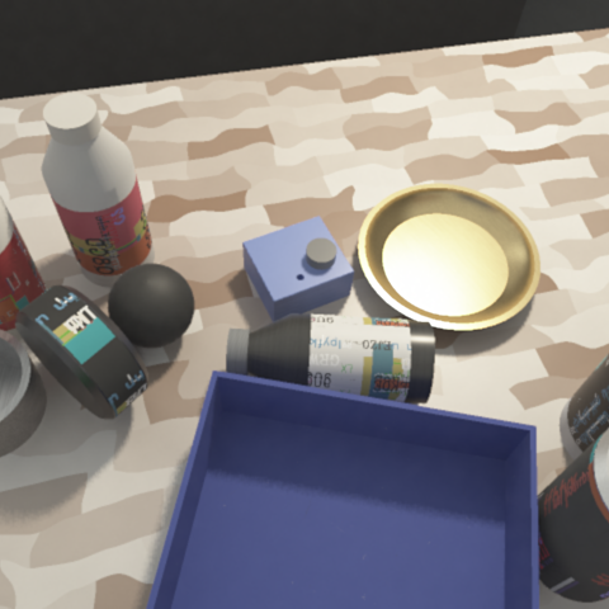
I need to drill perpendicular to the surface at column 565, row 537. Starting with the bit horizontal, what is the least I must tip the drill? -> About 0°.
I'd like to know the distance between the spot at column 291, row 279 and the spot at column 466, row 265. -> About 140 millimeters.
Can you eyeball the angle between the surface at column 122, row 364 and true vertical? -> About 32°.
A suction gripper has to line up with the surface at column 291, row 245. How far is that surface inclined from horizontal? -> About 0°.
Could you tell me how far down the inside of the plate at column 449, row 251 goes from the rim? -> About 14 millimeters.
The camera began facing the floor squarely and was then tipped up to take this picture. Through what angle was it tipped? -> About 33°.
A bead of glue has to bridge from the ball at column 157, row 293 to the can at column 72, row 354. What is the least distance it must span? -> About 10 millimeters.
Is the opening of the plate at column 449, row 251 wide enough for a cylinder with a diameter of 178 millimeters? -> Nope.
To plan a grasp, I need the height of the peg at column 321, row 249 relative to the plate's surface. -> About 9 millimeters.
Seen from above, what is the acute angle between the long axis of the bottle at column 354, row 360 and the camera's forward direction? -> About 89°.
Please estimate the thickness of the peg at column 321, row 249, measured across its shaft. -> About 21 millimeters.
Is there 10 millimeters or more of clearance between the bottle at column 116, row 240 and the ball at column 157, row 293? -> Yep.
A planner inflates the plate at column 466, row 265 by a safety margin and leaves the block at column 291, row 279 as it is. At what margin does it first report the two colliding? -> About 11 millimeters.
